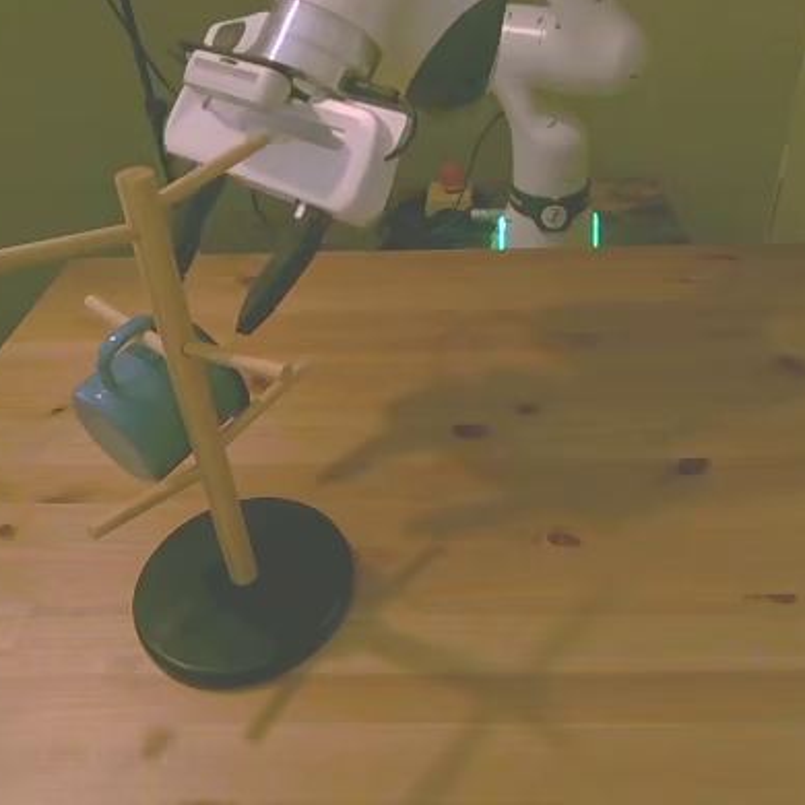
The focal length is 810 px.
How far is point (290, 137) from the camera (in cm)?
56.3
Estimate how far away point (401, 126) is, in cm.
54.0
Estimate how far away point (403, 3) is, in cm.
59.3
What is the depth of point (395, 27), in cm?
64.1
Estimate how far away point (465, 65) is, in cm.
64.5
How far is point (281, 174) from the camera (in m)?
0.558
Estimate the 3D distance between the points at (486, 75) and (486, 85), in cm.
1.2
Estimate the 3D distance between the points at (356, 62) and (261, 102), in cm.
7.7
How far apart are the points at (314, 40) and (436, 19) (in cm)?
13.3
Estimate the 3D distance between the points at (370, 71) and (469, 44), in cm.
10.3
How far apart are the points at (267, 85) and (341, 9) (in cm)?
7.3
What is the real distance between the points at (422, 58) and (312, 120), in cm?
13.4
